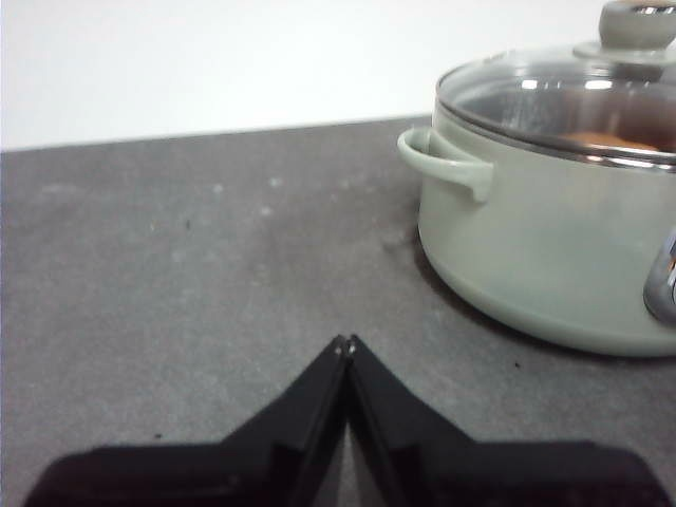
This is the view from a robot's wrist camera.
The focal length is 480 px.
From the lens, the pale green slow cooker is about 26.3 cm away.
